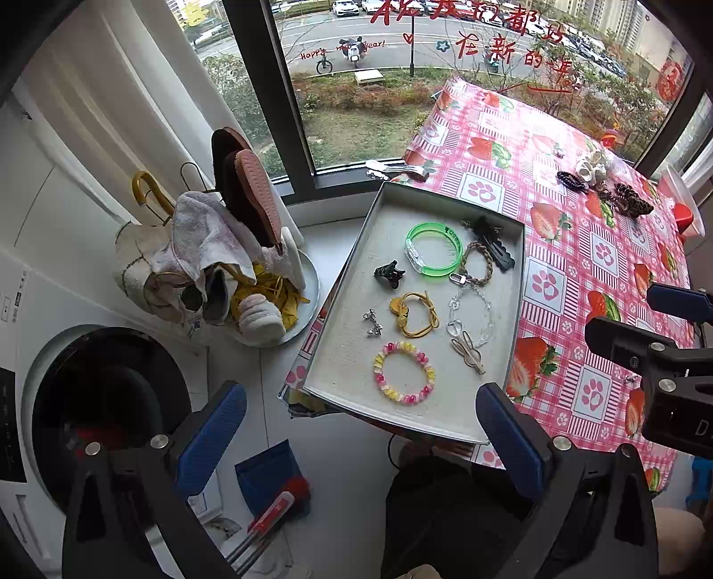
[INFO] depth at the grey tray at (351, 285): 34.2 cm
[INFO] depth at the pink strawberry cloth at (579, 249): 33.9 cm
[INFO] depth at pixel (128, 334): 41.3 cm
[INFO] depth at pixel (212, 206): 44.2 cm
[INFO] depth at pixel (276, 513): 51.9 cm
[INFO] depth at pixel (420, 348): 30.8 cm
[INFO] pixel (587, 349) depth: 28.8 cm
